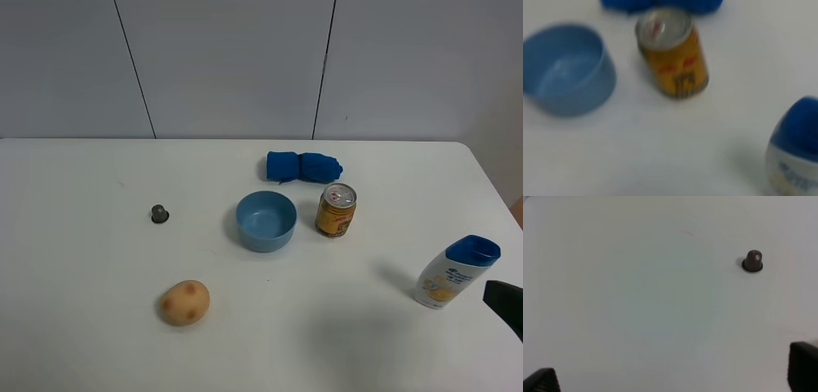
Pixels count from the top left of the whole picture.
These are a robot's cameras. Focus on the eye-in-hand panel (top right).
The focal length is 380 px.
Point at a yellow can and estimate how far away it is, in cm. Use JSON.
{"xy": [671, 52], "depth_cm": 38.5}
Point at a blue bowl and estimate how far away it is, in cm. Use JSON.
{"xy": [566, 69], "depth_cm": 49.1}
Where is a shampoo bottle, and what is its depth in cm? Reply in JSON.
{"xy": [810, 159], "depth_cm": 23.9}
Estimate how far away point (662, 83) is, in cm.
42.8
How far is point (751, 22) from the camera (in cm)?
51.5
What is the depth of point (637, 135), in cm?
43.3
